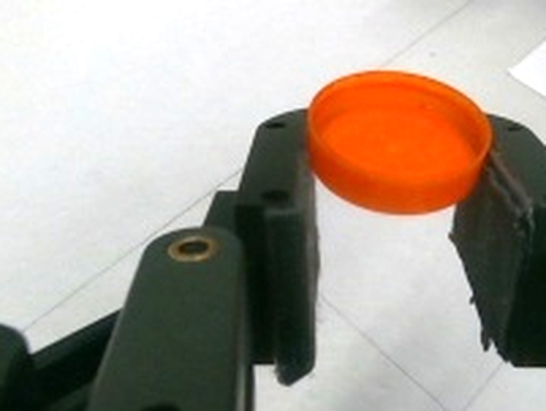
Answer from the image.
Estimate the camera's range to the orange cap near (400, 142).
approximately 10.5 centimetres
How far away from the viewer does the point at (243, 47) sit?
approximately 21.1 centimetres
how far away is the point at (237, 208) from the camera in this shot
approximately 8.4 centimetres
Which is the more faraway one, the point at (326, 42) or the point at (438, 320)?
the point at (326, 42)
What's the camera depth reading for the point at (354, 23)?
approximately 21.7 centimetres
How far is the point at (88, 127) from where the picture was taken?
approximately 19.3 centimetres
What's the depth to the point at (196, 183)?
approximately 17.9 centimetres
